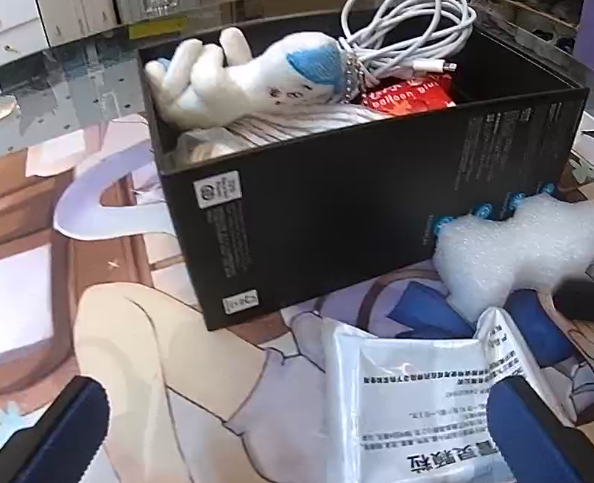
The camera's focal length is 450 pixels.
Input: Determine the distance from point (579, 6) to point (54, 22). I need it in centimetres.
Output: 184.6 cm.
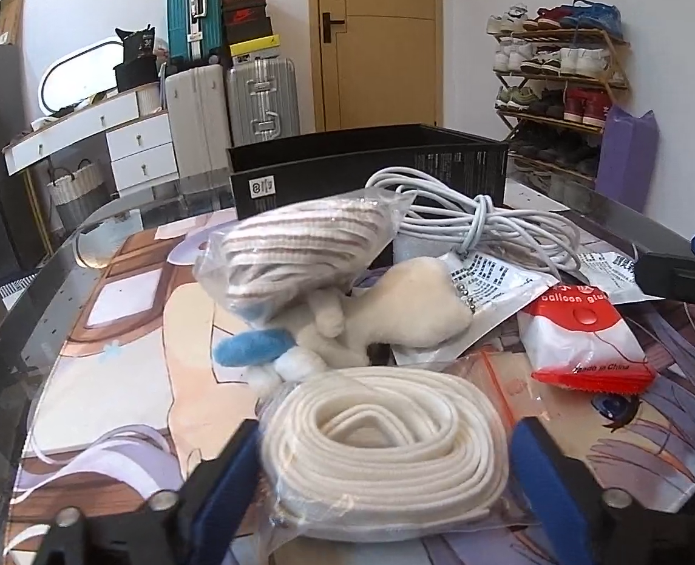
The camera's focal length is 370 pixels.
Input: Determine the distance from point (547, 315) to point (461, 491). I need it in centimetres.
Output: 8.2 cm.
